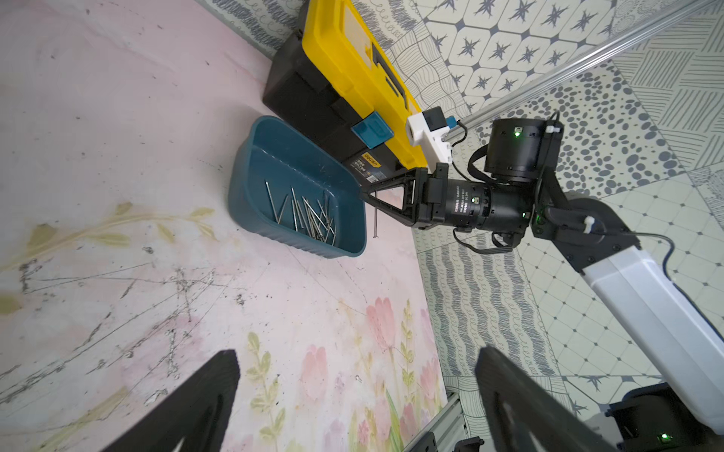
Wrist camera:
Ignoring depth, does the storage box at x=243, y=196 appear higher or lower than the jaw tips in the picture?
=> Higher.
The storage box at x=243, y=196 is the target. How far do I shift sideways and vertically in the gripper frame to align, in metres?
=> Left by 0.135 metres, down by 0.025 metres.
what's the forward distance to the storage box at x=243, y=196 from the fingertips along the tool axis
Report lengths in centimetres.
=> 21.9 centimetres.
